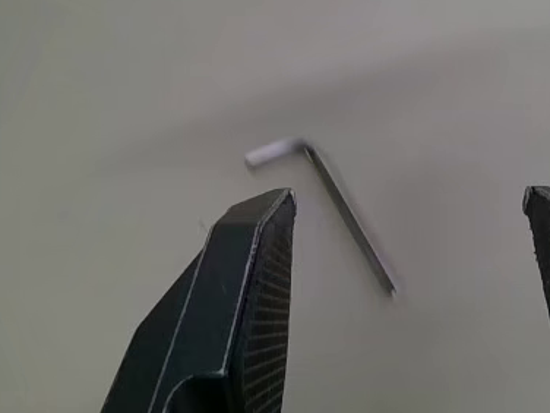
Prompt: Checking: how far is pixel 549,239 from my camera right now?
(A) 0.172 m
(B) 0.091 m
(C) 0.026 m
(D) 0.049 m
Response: B

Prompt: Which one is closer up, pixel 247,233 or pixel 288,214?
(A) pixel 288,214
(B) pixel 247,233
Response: B

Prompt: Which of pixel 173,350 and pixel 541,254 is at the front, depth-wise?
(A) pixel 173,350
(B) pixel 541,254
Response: A

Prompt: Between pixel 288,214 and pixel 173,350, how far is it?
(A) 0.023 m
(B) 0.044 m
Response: B

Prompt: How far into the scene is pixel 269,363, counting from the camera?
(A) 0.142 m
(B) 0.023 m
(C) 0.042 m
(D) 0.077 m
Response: D

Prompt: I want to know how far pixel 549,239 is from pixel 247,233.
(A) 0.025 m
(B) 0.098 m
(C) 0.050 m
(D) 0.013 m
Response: C

